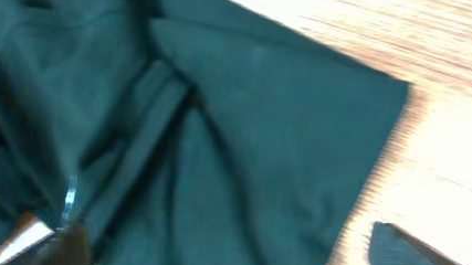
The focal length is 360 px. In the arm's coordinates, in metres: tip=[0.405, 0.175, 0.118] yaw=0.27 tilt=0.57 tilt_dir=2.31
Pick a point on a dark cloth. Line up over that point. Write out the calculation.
Dark cloth: at (90, 74)
Going straight down, the gripper lands at: (295, 180)
Error right in the image ≈ -0.124 m
Error up in the image ≈ 0.064 m
Image right, in the arm's axes = (cos(yaw), sin(yaw)) = (cos(0.27), sin(0.27)) = (0.964, 0.267)
Image up, in the arm's axes = (-sin(yaw), cos(yaw)) = (-0.267, 0.964)
Move = error right · image right + error up · image up = -0.124 · (0.964, 0.267) + 0.064 · (-0.267, 0.964) = (-0.137, 0.029) m
Goal = tip + move = (0.405, 0.175) + (-0.137, 0.029) = (0.268, 0.204) m
Length of the move = √((-0.137)² + 0.029²) = 0.140 m
Already lined up (within 0.02 m)? 0.140 ≥ 0.02, so no
